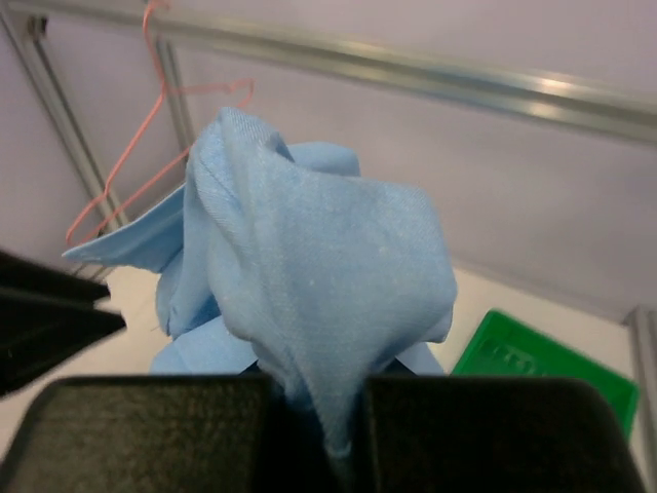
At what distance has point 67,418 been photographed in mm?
32

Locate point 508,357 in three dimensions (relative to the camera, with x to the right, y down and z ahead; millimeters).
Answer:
(314, 191, 713)

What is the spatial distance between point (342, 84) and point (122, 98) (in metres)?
0.445

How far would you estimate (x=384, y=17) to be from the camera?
624 mm

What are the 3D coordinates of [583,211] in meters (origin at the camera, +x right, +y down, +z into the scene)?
(0.433, -0.069, 0.687)

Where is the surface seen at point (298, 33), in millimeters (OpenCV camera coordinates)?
(-34, -214, 393)

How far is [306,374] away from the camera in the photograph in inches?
2.81

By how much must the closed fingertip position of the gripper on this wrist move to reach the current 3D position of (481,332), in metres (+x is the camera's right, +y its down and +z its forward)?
(0.257, 0.120, 0.537)

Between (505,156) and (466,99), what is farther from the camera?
(505,156)

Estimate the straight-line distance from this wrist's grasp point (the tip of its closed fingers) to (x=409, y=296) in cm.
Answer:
6.7

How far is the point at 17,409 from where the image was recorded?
0.032 metres

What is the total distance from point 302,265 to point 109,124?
0.873 m

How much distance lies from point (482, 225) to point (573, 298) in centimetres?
24.1

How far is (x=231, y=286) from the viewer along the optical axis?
0.278 feet

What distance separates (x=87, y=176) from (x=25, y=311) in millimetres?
578

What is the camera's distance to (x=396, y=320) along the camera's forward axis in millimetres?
82

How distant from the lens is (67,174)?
711 millimetres

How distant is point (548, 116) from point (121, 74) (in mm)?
779

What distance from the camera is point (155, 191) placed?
963 millimetres

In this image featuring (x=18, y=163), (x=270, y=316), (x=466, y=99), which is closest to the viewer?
(x=270, y=316)

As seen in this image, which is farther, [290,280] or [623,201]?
[623,201]

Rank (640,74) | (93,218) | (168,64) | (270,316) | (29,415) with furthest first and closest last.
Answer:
(168,64) → (93,218) → (640,74) → (270,316) → (29,415)

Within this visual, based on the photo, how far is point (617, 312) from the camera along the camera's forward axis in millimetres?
788

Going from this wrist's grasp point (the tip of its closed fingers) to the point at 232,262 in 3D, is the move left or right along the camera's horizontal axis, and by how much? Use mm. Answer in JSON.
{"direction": "left", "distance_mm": 20}

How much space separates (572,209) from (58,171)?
89.8 cm

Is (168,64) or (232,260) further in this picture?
(168,64)

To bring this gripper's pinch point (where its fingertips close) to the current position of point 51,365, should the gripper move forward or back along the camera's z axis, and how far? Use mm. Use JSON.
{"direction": "forward", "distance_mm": 103}
